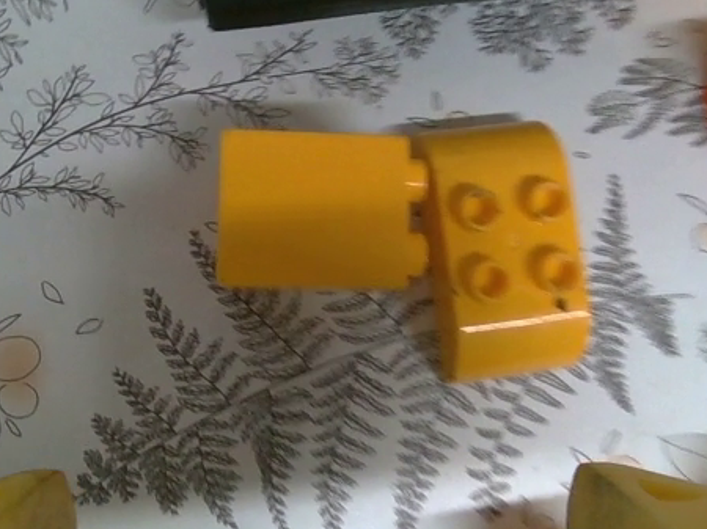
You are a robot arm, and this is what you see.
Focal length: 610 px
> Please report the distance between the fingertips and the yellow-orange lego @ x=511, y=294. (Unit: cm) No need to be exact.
Close to 7 cm.
